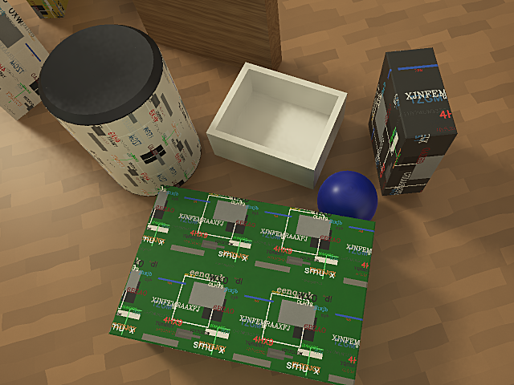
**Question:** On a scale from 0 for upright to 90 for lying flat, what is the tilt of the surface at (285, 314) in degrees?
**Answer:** 90

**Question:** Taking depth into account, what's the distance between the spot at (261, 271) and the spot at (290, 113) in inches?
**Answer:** 6.1

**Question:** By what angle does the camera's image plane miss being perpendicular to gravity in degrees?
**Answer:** 24

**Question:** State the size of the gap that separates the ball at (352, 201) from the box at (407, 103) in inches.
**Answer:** 0.4

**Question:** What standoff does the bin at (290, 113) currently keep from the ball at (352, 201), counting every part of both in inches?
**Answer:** 0.3

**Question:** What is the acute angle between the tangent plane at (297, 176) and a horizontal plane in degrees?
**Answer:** 90

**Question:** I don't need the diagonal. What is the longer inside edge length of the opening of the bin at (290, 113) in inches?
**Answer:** 3.0

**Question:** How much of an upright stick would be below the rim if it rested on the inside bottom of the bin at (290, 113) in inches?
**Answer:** 1.1

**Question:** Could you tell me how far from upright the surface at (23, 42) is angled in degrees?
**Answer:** 0

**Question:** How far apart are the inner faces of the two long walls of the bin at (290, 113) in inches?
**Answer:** 2.4

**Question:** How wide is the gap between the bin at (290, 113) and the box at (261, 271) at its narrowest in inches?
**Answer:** 1.5

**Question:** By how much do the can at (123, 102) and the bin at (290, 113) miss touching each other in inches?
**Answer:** 0.4

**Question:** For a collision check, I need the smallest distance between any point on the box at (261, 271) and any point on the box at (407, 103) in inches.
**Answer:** 1.7

